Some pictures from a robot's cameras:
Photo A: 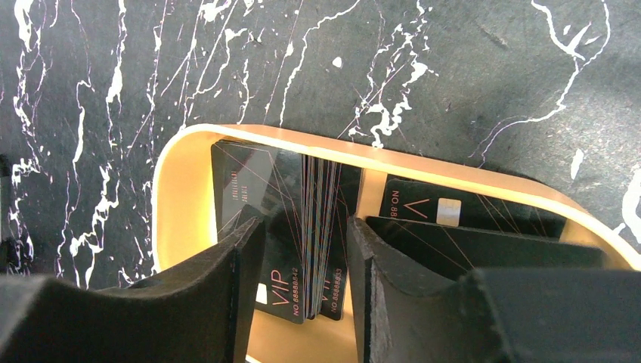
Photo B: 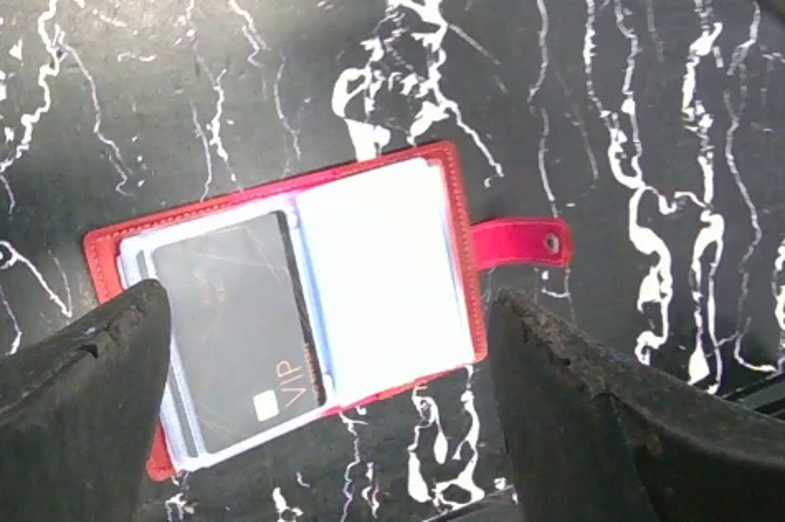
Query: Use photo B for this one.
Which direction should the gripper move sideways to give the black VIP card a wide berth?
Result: right
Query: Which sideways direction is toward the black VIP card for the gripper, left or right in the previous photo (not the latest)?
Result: right
